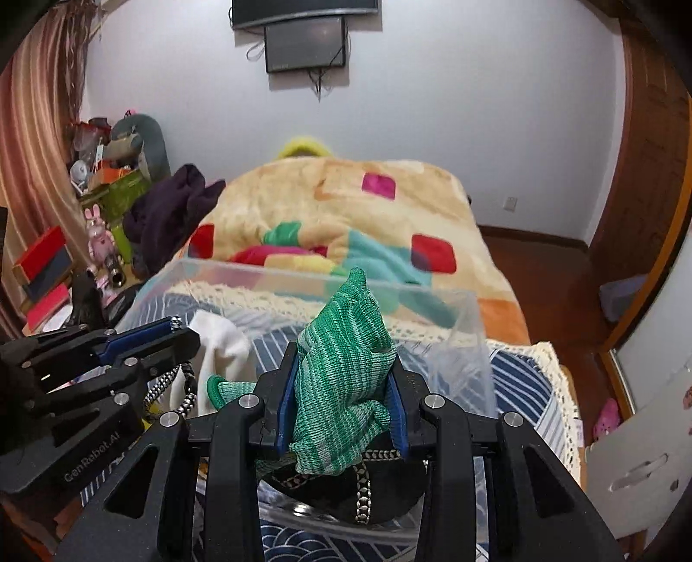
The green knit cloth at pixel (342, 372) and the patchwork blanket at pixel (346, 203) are 511 mm apart.
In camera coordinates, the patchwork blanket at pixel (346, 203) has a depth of 557 mm.
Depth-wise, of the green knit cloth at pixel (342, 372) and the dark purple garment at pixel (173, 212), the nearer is the green knit cloth.
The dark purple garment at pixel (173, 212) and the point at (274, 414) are 679 mm apart.
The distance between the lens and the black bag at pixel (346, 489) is 106 mm.
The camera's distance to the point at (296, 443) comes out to 80 mm.
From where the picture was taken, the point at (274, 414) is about 76 mm away.
